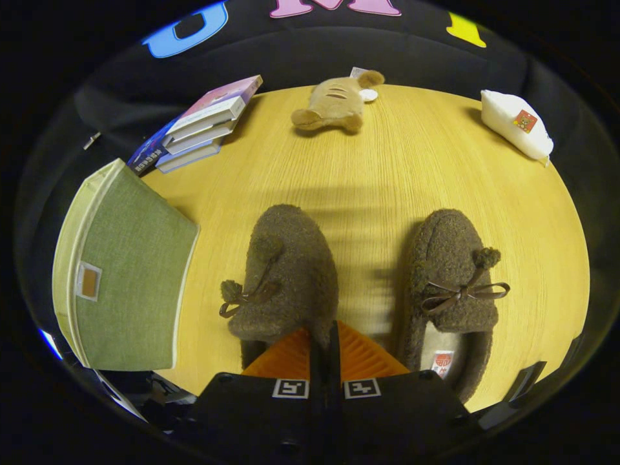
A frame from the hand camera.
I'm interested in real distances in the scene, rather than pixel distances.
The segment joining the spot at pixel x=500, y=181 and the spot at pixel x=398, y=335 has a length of 304 mm.
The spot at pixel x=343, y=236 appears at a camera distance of 244 mm.
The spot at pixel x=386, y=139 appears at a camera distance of 304 mm.
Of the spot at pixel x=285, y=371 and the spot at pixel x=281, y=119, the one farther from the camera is the spot at pixel x=281, y=119.
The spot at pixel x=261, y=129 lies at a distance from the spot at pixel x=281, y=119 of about 51 mm.
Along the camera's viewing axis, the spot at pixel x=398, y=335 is 179 mm out.
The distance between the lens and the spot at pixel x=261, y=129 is 392 mm.
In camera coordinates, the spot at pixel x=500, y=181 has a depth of 224 mm.
